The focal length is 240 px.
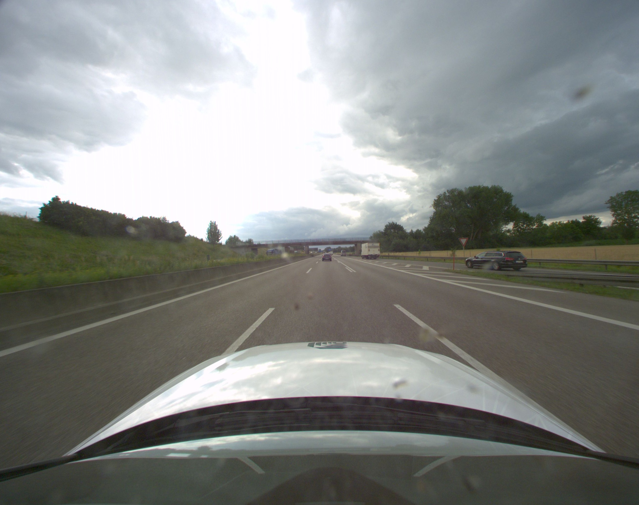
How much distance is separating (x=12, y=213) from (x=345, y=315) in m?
54.6

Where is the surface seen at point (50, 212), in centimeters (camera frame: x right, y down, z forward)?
(-4336, -598, 3798)

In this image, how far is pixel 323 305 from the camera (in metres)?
6.87

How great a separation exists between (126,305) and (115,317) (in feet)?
2.72

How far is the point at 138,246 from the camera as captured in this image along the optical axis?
157 ft

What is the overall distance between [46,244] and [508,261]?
171 feet

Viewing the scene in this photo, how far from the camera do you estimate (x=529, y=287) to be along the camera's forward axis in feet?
31.1

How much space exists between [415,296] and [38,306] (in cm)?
957

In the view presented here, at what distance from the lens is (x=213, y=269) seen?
12591 mm

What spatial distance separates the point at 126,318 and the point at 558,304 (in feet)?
36.9

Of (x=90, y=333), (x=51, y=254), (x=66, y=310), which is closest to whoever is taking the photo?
(x=90, y=333)

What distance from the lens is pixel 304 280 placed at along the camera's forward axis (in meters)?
13.6

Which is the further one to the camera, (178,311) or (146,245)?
(146,245)

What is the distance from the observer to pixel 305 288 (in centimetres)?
1048

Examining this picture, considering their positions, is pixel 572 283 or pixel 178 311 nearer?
pixel 178 311

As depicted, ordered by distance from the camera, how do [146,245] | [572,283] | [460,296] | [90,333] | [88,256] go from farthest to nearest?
[146,245], [88,256], [572,283], [460,296], [90,333]

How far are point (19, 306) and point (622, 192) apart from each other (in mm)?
130726

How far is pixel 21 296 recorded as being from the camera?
15.3 ft

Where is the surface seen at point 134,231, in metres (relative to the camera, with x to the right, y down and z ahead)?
(-40.55, -4.02, 51.11)

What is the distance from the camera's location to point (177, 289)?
9.28 meters

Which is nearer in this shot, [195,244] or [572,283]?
[572,283]

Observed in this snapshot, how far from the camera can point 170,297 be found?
881 centimetres

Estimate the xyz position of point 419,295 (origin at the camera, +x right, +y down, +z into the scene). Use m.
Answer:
(3.29, 1.50, 8.22)
